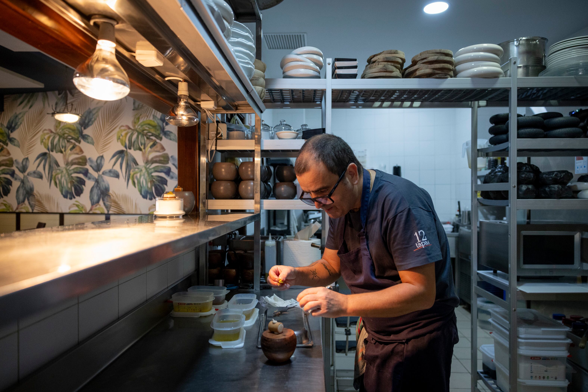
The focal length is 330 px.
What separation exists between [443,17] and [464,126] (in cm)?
241

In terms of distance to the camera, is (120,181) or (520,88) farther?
(120,181)

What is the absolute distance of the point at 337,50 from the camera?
13.2 ft

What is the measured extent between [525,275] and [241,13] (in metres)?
2.85

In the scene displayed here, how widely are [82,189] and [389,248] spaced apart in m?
3.24

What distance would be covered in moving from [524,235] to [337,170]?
182 centimetres

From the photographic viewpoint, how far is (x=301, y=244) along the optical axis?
2.38 meters

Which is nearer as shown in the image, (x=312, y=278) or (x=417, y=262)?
(x=417, y=262)

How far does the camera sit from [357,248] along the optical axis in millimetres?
1509

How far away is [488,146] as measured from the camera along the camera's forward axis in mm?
2641

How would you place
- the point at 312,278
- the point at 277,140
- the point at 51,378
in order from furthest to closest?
the point at 277,140 → the point at 312,278 → the point at 51,378

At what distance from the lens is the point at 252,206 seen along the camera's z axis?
7.41ft

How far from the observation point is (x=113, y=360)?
1300mm

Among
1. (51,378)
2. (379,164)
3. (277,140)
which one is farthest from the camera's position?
(379,164)

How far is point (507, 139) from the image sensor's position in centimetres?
239

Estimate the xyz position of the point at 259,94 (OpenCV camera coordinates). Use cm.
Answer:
(-24, -70, 225)

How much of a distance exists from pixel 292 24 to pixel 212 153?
6.25 ft

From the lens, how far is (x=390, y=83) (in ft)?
7.65

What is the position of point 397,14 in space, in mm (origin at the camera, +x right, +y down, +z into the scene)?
(1009, -1771, 3170)

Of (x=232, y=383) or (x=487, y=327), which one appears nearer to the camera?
(x=232, y=383)

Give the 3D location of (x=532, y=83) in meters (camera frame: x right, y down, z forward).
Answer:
(1.69, -0.80, 2.31)

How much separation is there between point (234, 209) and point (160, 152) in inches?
47.0

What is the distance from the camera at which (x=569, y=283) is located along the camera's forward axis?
2.43 metres
